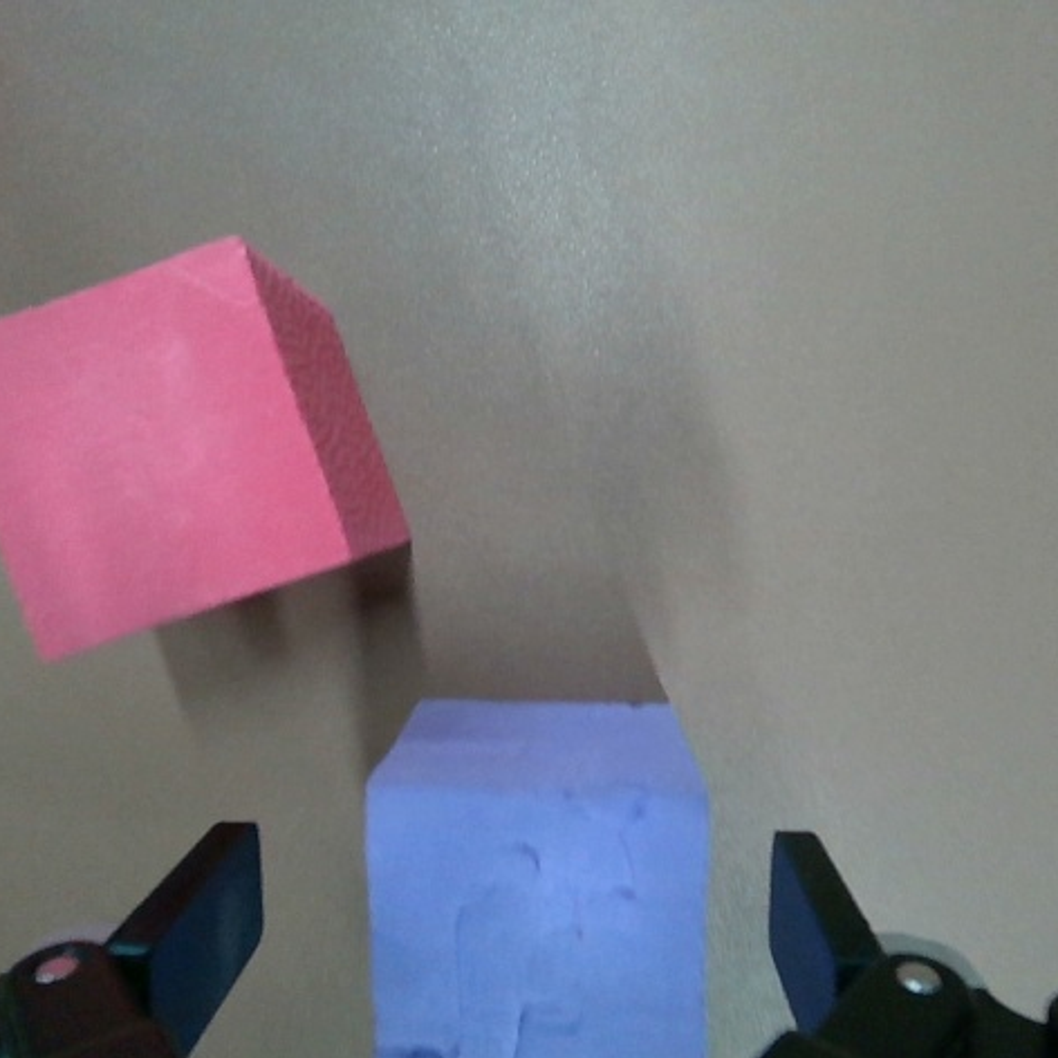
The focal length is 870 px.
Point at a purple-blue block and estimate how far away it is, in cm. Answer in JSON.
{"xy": [536, 830], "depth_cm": 15.6}
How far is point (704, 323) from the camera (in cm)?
20.8
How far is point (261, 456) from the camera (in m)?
0.15
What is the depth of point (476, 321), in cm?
20.7
